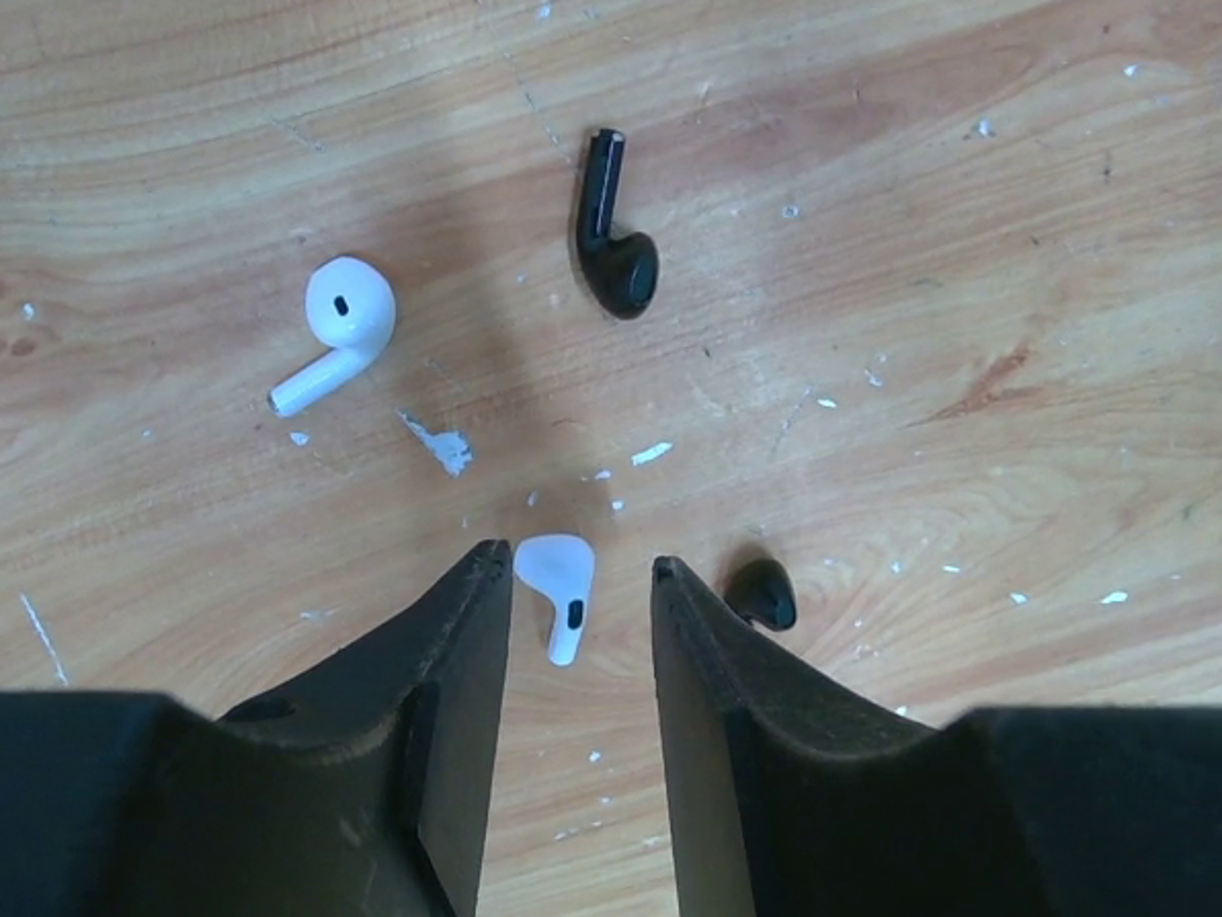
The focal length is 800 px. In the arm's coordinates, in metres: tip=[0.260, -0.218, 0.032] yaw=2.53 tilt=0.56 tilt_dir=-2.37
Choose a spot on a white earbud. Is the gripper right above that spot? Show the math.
White earbud: at (349, 296)
Spot straight below the gripper: (564, 522)
Offset right in the image ≈ -0.039 m
Offset up in the image ≈ 0.048 m
Image right, in the arm's axes = (cos(yaw), sin(yaw)) = (cos(2.53), sin(2.53)) = (-0.819, 0.574)
Image up, in the arm's axes = (-sin(yaw), cos(yaw)) = (-0.574, -0.819)
Move = offset right × image right + offset up × image up = -0.039 × (-0.819, 0.574) + 0.048 × (-0.574, -0.819) = (0.004, -0.062) m
New position = tip + move = (0.260, -0.218) + (0.004, -0.062) = (0.264, -0.280) m
Length of the move = √(0.004² + (-0.062)²) = 0.062 m
Lined up (within 0.02 m)? 0.062 ≥ 0.02, so no
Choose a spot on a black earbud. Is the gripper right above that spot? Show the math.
Black earbud: at (618, 265)
Spot straight below the gripper: (564, 522)
Offset right in the image ≈ 0.007 m
Offset up in the image ≈ 0.054 m
Image right, in the arm's axes = (cos(yaw), sin(yaw)) = (cos(2.53), sin(2.53)) = (-0.819, 0.574)
Image up, in the arm's axes = (-sin(yaw), cos(yaw)) = (-0.574, -0.819)
Move = offset right × image right + offset up × image up = 0.007 × (-0.819, 0.574) + 0.054 × (-0.574, -0.819) = (-0.037, -0.040) m
New position = tip + move = (0.260, -0.218) + (-0.037, -0.040) = (0.223, -0.258) m
Length of the move = √((-0.037)² + (-0.040)²) = 0.054 m
Lined up (within 0.02 m)? 0.054 ≥ 0.02, so no
